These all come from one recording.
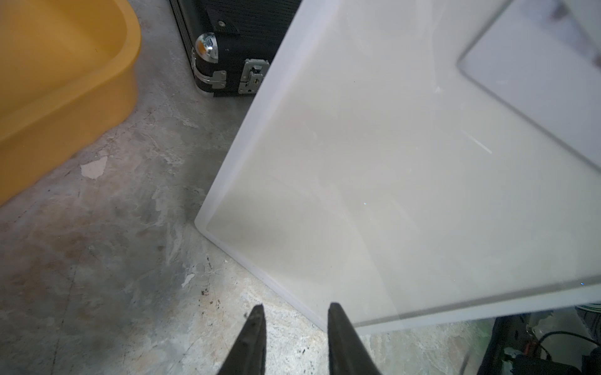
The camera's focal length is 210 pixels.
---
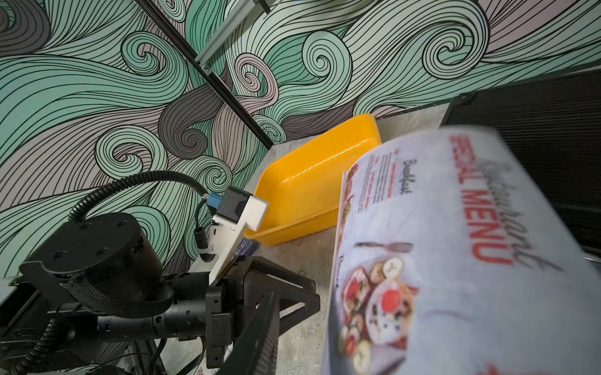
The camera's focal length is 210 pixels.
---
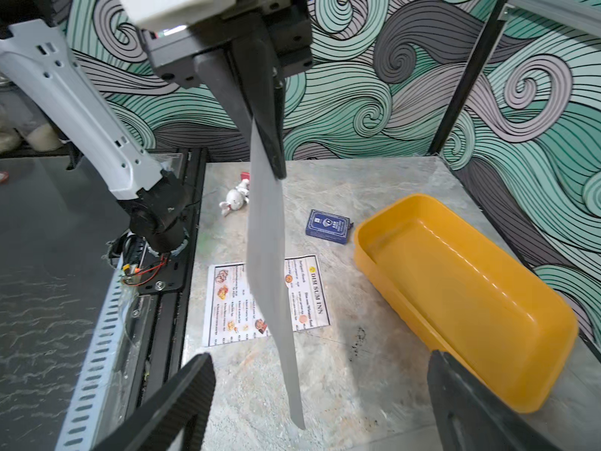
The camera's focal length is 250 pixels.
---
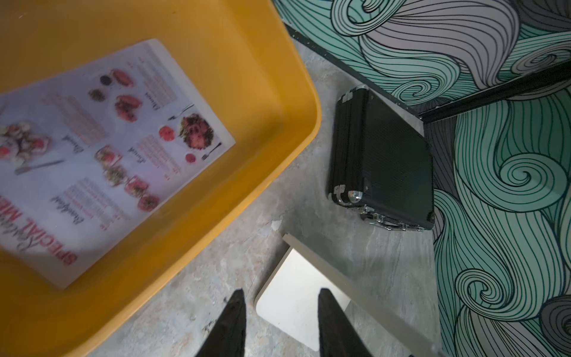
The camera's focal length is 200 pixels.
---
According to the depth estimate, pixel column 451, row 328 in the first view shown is 275 millimeters from the camera.
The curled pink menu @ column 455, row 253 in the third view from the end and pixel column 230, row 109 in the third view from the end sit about 922 millimeters from each other.
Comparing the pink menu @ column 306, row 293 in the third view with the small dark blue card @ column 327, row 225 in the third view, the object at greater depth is the small dark blue card.
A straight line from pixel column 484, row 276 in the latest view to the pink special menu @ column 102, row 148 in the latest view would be 858 millimeters long.
